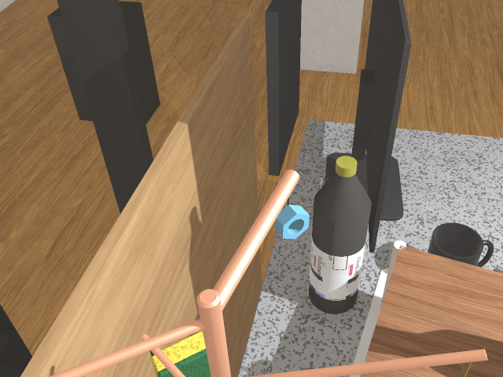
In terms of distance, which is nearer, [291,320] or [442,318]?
[442,318]

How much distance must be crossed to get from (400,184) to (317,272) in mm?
400

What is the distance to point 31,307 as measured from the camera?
1.94 metres

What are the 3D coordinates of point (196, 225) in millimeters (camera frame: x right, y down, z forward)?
(-112, 75, 1013)

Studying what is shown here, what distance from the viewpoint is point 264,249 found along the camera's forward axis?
2.12m

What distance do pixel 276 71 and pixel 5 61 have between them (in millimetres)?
2380

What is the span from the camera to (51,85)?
326.4 cm

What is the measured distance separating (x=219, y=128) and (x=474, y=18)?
11.126 feet

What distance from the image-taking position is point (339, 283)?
84.1 centimetres

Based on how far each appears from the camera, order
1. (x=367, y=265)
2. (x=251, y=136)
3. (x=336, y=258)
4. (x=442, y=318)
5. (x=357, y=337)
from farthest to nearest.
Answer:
(x=251, y=136)
(x=367, y=265)
(x=357, y=337)
(x=336, y=258)
(x=442, y=318)

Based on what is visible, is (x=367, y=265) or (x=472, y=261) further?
(x=367, y=265)

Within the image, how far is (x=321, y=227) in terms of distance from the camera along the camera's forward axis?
77.4 centimetres

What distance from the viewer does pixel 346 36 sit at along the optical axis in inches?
120.41

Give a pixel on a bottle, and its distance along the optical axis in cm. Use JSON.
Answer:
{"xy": [338, 239], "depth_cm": 77.1}

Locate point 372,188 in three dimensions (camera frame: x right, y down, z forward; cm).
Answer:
(21.2, -0.1, 88.3)

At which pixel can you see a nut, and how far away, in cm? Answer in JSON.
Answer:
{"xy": [288, 217], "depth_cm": 41.3}

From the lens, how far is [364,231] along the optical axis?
77.9 centimetres

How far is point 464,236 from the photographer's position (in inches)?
35.59

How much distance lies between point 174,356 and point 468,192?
0.85 meters
